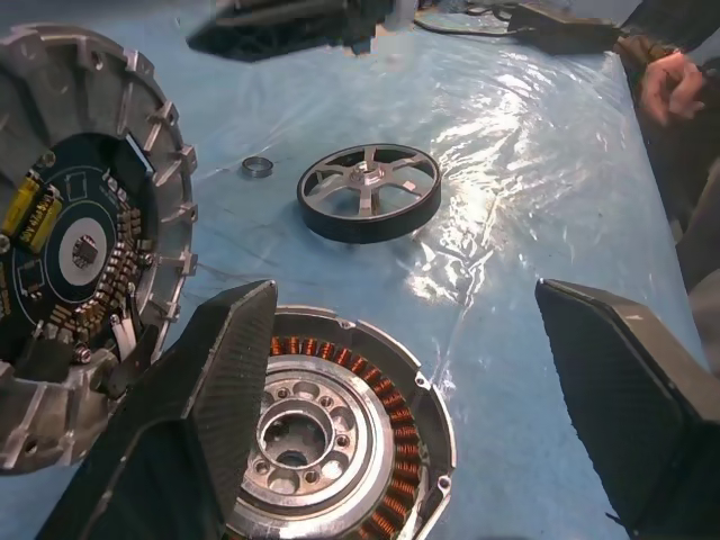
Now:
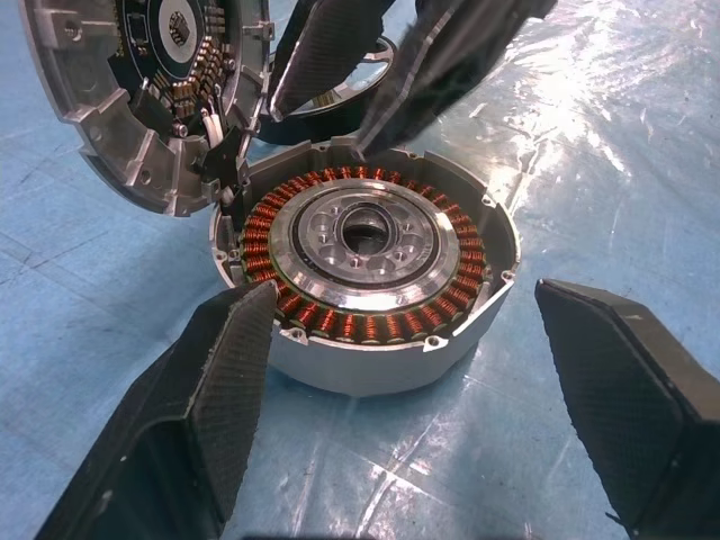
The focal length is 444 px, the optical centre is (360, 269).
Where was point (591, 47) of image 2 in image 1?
[515, 160]
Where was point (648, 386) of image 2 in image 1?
on the gripper
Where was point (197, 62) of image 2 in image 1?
[106, 273]
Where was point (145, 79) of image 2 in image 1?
[39, 323]
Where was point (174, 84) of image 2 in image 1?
[77, 310]
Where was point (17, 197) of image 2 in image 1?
out of view
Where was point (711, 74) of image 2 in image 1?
[618, 189]
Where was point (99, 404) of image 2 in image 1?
out of view
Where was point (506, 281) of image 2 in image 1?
[444, 492]
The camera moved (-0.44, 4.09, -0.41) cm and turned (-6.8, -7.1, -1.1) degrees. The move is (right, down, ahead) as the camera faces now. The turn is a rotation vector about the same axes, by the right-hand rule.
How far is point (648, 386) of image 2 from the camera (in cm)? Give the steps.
Match in image 1: it moves with the camera, so can't triangulate
Estimated depth ≈ 6.3 cm
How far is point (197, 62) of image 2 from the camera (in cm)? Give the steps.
Match in image 1: (106, 273)
Lens distortion: small
Without the rotation = (106, 273) rotated by (6.8, 7.1, 1.1) degrees = (174, 217)
Parallax in y = 217 − 62 = 155 px
Pixels from centre = 217 − 269 = -52 px
Depth = (focal length × move down − pixels from centre × move ahead) / parallax = (444 × 4.09 − (-52) × (-0.41)) / 155 = (1815.96 − 21.32) / 155 = 1794.64 / 155 = 11.6 cm
